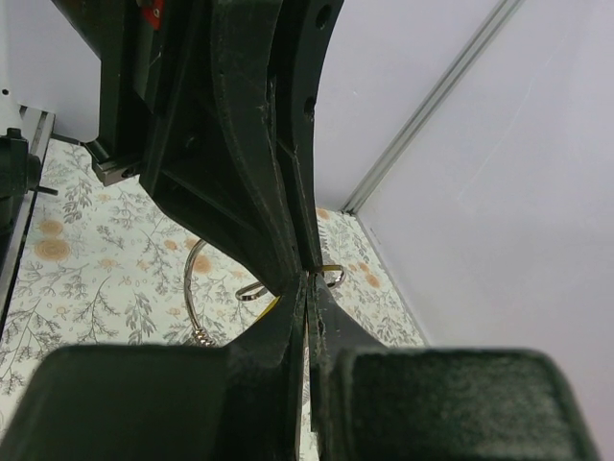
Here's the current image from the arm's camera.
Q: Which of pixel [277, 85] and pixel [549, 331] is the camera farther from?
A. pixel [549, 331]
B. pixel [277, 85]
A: A
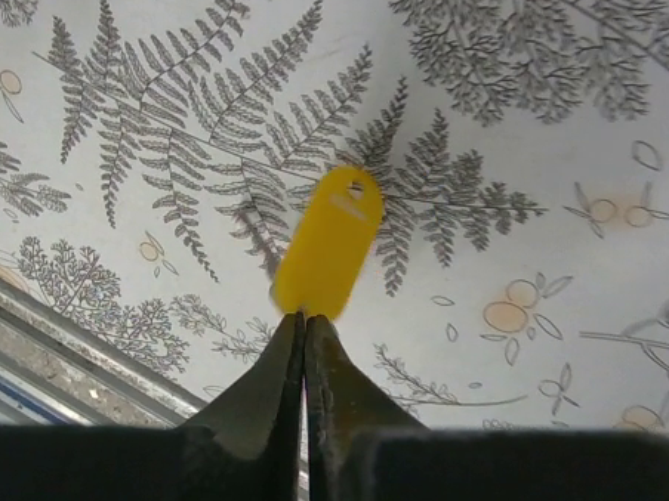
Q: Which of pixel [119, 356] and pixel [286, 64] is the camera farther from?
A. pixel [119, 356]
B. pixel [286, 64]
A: A
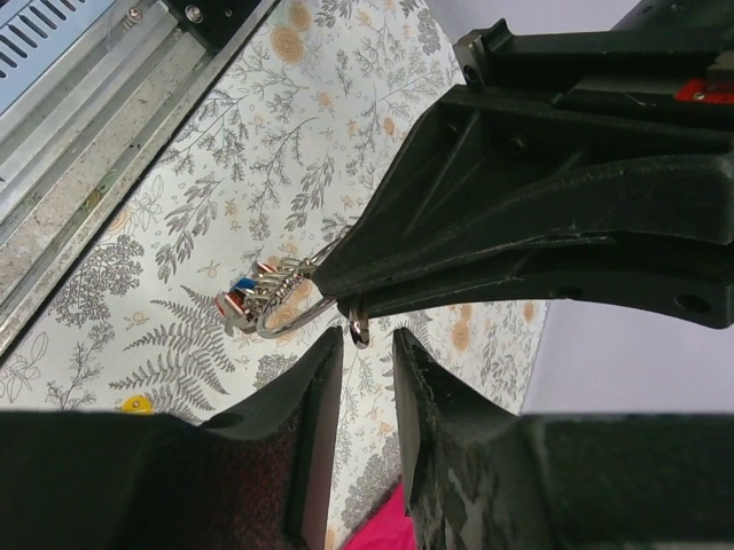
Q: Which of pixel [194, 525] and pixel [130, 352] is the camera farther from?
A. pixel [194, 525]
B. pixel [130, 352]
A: B
